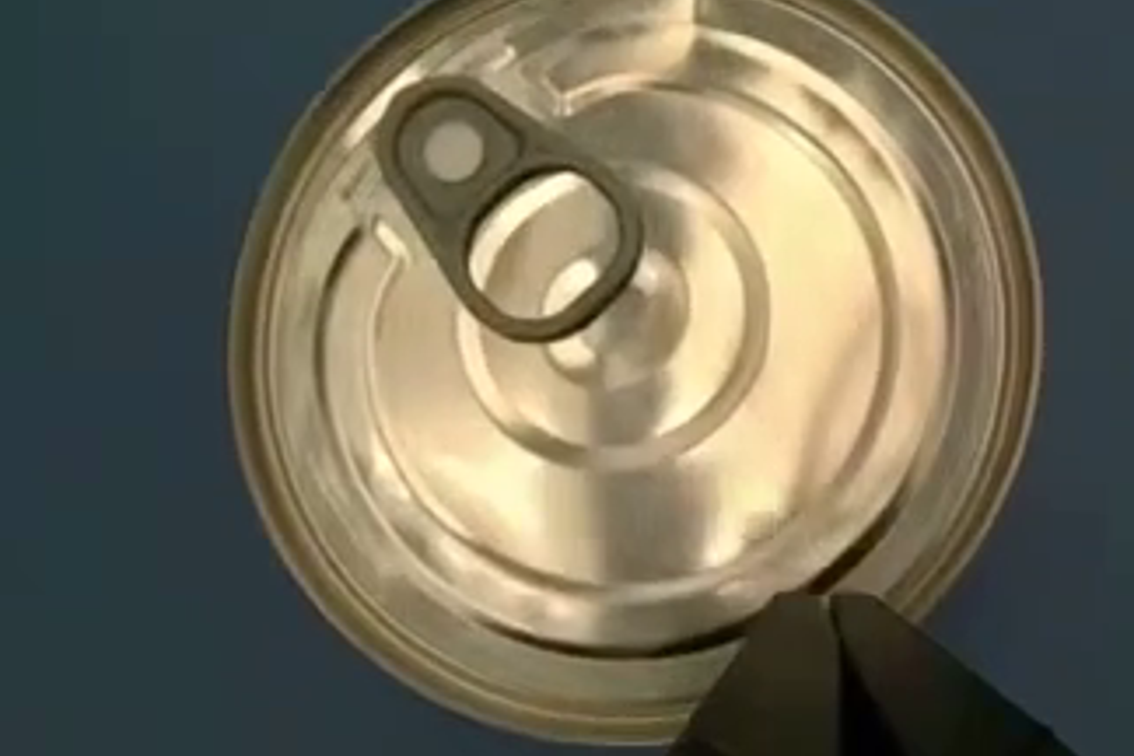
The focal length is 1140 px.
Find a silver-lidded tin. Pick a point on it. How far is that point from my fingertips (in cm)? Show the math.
Where the fingertips would meet: pixel (838, 638), depth: about 10.9 cm
Silver-lidded tin: pixel (551, 491), depth: about 12.6 cm
Forward = object depth - fingertip depth = 12.6 - 10.9 = 1.7 cm
Right of the fingertips: about -3.0 cm
Down from the fingertips: about -1.3 cm
Distance = sqrt(forward^2 + right^2 + down^2) = sqrt(1.7^2 + (-3.0)^2 + (-1.3)^2) = 3.7 cm
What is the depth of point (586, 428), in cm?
12.6
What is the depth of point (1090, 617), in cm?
15.1
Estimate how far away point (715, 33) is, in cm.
12.6
